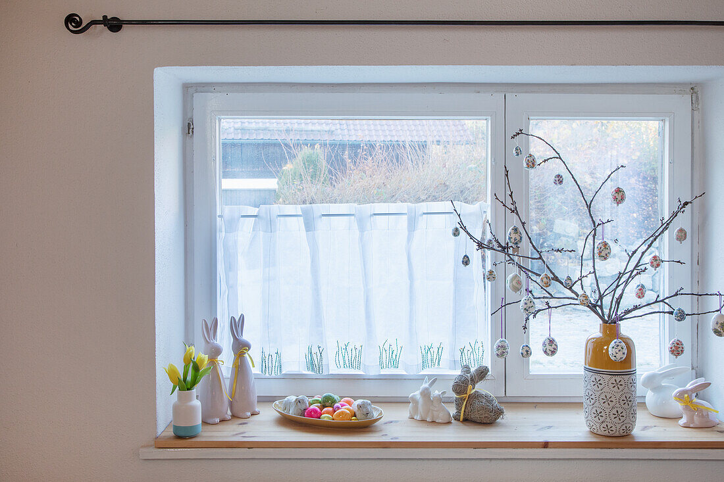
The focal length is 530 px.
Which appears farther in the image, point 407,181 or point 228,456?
point 407,181

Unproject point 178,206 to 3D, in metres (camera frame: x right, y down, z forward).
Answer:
(-0.57, -0.11, 1.65)

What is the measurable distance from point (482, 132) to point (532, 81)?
21 centimetres

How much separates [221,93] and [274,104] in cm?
18

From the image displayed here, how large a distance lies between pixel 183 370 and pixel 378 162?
2.89ft

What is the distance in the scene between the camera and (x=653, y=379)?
1.59 m

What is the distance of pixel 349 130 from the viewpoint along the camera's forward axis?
5.65ft

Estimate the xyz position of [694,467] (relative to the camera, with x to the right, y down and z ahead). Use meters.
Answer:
(0.90, 0.61, 1.44)

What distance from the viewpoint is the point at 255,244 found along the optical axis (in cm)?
171

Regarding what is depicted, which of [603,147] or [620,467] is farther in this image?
[603,147]

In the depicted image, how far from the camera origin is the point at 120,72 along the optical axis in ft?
4.76

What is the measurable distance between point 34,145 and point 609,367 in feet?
5.46

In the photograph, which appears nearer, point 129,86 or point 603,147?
point 129,86

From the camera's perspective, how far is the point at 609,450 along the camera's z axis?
1.41 meters

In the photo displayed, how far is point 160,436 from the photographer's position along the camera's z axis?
4.82 ft

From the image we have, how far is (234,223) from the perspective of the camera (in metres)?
1.71

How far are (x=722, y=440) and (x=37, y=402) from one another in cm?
186

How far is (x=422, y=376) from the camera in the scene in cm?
171

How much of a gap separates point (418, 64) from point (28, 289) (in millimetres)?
1234

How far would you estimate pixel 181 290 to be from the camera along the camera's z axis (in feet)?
5.51

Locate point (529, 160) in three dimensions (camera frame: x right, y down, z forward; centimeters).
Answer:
(44, -21, 140)
